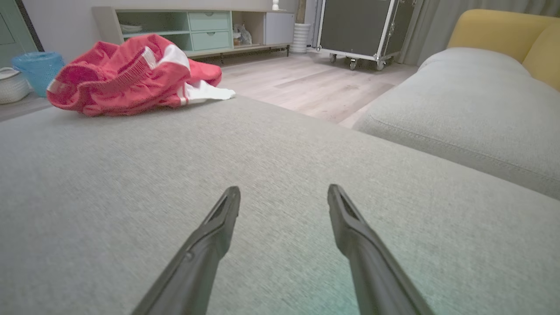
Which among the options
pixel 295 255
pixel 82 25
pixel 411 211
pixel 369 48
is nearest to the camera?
pixel 295 255

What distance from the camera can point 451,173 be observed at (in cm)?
23.3

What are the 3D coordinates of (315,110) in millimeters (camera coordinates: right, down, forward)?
(227, -419, 1397)

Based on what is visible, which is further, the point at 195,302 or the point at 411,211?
the point at 411,211

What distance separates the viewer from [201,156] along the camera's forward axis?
0.225 meters

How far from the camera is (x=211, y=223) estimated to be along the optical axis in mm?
85

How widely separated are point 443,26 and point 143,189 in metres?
3.652

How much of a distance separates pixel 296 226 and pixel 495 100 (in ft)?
2.166

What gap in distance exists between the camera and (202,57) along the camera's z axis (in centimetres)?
223.0

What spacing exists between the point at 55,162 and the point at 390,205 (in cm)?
33.1

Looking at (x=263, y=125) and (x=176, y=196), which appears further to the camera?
(x=263, y=125)

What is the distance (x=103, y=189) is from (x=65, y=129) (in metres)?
0.175

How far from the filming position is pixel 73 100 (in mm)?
301

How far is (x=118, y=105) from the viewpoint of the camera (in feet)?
0.948

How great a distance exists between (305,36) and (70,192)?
11.028 ft

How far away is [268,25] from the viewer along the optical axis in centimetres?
235.7

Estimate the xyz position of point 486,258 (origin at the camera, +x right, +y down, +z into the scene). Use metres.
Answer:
(0.140, 0.057, 0.140)

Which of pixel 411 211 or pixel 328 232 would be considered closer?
pixel 328 232

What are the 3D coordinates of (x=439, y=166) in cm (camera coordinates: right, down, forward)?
(18.6, -1.1, 24.8)

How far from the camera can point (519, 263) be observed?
138 millimetres

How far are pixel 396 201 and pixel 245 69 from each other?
2295 millimetres

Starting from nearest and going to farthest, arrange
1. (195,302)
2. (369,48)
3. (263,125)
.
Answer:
1. (195,302)
2. (263,125)
3. (369,48)

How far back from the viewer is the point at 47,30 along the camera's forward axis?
4.457 feet
